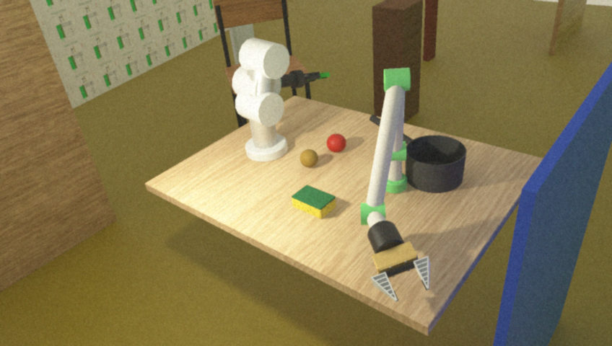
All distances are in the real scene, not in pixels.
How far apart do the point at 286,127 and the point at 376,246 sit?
84.2cm

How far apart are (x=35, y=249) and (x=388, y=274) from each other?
5.997 ft

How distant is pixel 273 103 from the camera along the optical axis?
1.508 meters

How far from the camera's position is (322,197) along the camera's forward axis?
132.9 cm

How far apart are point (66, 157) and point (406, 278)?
1.712 m

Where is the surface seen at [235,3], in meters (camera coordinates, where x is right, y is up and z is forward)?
(-0.398, 0.960, 2.707)

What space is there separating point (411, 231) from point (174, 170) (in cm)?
81.4

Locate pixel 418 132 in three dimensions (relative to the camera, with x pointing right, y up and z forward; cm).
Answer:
(38.9, 13.8, 165.1)

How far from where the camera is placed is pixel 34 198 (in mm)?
2097

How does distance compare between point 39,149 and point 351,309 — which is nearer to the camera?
point 351,309

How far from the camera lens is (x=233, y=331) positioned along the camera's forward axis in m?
1.804

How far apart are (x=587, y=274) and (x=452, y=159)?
2.939 ft

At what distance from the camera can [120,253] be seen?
2243 mm

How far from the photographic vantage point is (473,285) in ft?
6.165

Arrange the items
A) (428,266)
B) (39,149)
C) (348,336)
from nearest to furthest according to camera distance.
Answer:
(428,266)
(348,336)
(39,149)

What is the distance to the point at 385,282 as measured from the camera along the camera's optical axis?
0.971 m

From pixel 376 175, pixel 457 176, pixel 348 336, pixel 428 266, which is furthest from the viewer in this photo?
pixel 348 336

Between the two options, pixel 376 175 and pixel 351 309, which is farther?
pixel 351 309

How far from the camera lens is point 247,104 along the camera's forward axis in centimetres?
150.7

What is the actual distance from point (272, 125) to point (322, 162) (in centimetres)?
20.1

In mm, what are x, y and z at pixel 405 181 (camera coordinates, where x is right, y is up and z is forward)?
(282, -24, 1363)

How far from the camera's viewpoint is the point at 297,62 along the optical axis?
9.285ft
